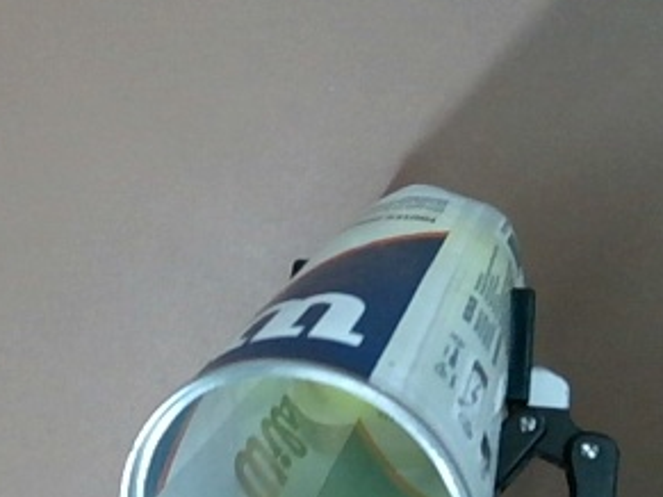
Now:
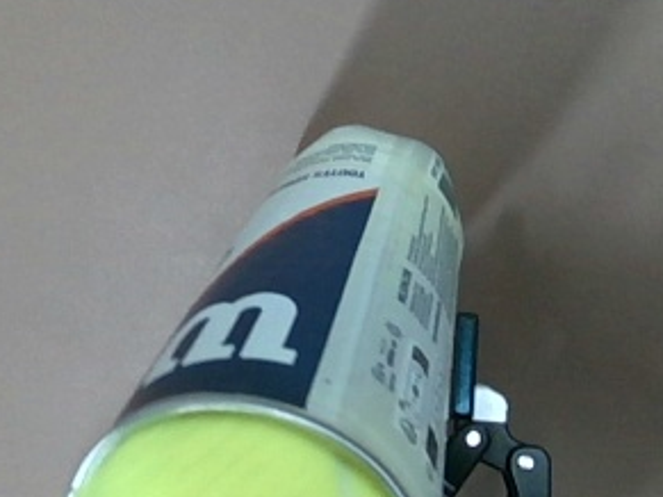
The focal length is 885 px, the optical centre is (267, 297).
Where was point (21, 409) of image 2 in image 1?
[72, 390]
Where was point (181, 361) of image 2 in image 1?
moved
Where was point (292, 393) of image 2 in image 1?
moved
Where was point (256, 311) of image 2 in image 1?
moved
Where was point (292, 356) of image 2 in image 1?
moved
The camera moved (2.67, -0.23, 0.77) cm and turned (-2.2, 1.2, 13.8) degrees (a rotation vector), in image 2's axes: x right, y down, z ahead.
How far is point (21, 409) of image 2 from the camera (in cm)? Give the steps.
Same point in image 1: (72, 390)
Lens distortion: small
With the camera's turn undone = (72, 390) rotated by (2.2, -1.2, -13.8) degrees = (77, 402)
Parallax in x = 77 − 21 = 56 px
Pixels from centre = 77 − 267 = -190 px
Depth = (focal length × move right − pixels from centre × move ahead) / parallax = (885 × 2.67 − (-190) × 0.77) / 56 = (2362.95 − (-146.3)) / 56 = 2509.25 / 56 = 44.8 cm
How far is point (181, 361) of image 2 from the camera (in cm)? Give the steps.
Same point in image 1: it moved, so can't triangulate
Estimated depth ≈ 15.5 cm
